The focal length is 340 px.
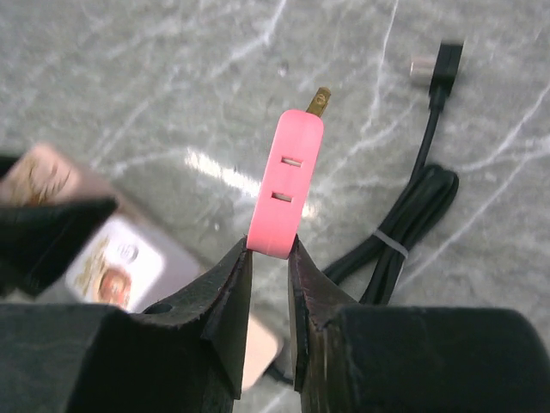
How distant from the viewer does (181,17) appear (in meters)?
0.354

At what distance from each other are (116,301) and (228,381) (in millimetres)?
159

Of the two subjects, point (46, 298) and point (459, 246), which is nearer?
point (459, 246)

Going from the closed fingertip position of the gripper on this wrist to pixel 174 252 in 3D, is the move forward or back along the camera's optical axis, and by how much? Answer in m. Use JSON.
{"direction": "forward", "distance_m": 0.085}

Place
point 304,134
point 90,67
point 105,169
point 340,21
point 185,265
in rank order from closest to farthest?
point 304,134 → point 185,265 → point 340,21 → point 105,169 → point 90,67

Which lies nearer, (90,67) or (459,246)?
(459,246)

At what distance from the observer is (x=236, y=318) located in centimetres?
9.4

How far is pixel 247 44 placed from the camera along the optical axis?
0.333 m

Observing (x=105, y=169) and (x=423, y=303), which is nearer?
(x=423, y=303)

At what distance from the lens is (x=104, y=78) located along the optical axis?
0.360 metres

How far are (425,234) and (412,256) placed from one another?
0.020 meters

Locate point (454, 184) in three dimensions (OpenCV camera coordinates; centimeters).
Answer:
(13.3, -1.5, 25.9)

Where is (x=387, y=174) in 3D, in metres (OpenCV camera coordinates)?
(0.089, -0.025, 0.283)

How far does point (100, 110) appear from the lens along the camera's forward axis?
0.353 meters

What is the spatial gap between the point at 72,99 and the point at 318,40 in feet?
0.881

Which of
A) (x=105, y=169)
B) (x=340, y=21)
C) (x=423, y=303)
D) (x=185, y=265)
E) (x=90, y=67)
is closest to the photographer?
(x=185, y=265)

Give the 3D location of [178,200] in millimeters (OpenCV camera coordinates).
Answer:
(-96, -3, 316)

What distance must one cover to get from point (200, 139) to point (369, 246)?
183 millimetres

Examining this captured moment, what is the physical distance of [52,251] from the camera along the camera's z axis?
0.735 feet

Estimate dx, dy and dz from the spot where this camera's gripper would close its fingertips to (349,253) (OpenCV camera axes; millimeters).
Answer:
(61, 21, 126)

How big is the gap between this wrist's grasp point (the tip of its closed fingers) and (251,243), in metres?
0.029

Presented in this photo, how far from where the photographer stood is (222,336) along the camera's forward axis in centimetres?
7.2

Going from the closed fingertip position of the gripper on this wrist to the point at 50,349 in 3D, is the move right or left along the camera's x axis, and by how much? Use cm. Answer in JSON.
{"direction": "left", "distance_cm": 1.7}

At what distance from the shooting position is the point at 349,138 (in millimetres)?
295

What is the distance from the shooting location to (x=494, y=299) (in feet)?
0.822

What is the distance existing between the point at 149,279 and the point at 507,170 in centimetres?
27.7

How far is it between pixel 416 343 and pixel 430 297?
0.842 feet
